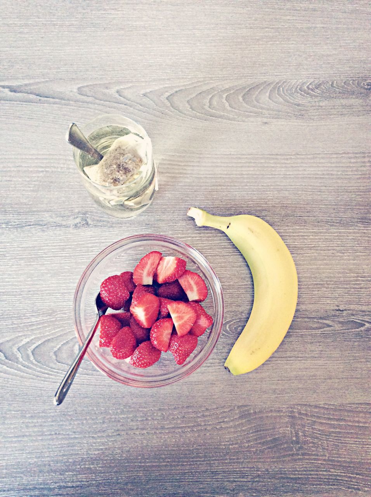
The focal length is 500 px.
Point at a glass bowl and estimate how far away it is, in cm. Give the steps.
Position in the image: (127, 263)
Edge pixels: (129, 237), (161, 385)
Span in the image = sqrt((161 - 129)**2 + (385 - 237)**2) = 151 px
Physical span ~ 15.6 cm
Distance = focal length * physical span / span in the image = 500 * 15.6 / 151 = 51.7 cm
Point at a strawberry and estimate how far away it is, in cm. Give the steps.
Position in the image: (145, 310)
Edge pixels: (143, 327), (147, 293)
Span in the image = sqrt((147 - 143)**2 + (327 - 293)**2) = 34 px
Physical span ~ 3.3 cm
Distance = focal length * physical span / span in the image = 500 * 3.3 / 34 = 48.5 cm
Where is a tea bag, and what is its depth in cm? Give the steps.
Position in the image: (119, 162)
Edge pixels: (94, 182), (145, 140)
Span in the image = sqrt((145 - 94)**2 + (182 - 140)**2) = 66 px
Physical span ~ 6.3 cm
Distance = focal length * physical span / span in the image = 500 * 6.3 / 66 = 47.7 cm
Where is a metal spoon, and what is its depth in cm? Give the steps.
Position in the image: (80, 356)
Edge pixels: (56, 404), (103, 302)
Span in the image = sqrt((103 - 56)**2 + (404 - 302)**2) = 112 px
Physical span ~ 10.1 cm
Distance = focal length * physical span / span in the image = 500 * 10.1 / 112 = 45.1 cm
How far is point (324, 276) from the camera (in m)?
0.541
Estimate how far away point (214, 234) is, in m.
0.536
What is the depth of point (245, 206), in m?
0.540
